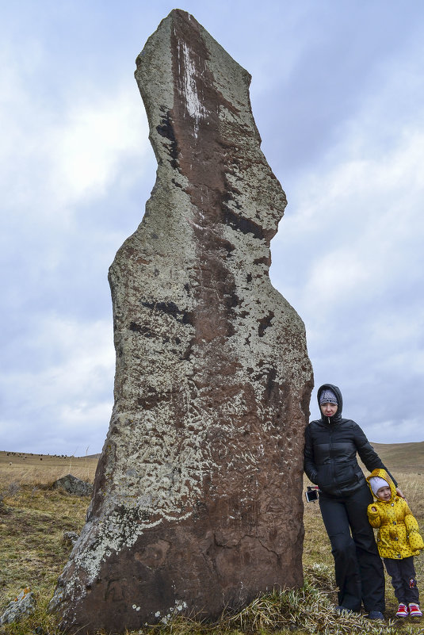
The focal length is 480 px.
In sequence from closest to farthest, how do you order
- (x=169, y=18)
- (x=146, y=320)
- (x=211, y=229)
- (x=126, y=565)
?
1. (x=126, y=565)
2. (x=146, y=320)
3. (x=211, y=229)
4. (x=169, y=18)

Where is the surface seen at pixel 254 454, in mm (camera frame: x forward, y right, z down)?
(4145, 368, 1179)

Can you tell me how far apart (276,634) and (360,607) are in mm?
1136

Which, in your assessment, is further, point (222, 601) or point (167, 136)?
point (167, 136)

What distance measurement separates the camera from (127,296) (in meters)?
4.10

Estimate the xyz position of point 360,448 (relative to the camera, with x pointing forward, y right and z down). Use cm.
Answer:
(454, 140, 123)

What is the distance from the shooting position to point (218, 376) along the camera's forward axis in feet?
13.8

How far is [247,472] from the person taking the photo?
4.06m

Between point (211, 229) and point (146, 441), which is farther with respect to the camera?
point (211, 229)

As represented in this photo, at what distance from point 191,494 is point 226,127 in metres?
3.99

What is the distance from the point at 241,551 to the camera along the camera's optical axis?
3.87 meters

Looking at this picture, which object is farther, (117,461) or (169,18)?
(169,18)

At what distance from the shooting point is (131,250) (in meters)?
4.25

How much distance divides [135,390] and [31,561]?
8.33 feet

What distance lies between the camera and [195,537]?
144 inches

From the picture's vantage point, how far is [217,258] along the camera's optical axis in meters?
4.73

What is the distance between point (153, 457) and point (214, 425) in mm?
592

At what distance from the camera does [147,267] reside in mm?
4285

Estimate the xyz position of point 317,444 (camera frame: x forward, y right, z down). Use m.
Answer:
(4.49, 0.98, 1.18)

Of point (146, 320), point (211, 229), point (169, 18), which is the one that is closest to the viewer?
point (146, 320)

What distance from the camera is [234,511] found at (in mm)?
3910

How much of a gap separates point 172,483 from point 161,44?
15.5ft

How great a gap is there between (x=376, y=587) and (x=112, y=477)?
8.39ft
